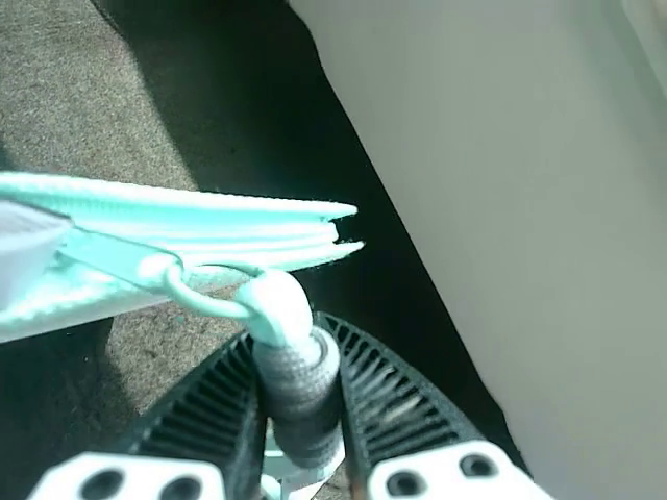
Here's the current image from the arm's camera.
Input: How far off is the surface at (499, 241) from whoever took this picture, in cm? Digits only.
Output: 39.0
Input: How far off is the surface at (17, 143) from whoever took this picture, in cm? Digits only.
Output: 28.5
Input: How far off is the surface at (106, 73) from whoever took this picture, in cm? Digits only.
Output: 32.6
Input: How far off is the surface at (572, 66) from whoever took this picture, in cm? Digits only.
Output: 29.8
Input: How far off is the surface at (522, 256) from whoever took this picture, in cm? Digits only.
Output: 38.2
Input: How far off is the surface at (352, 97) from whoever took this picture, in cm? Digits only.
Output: 43.4
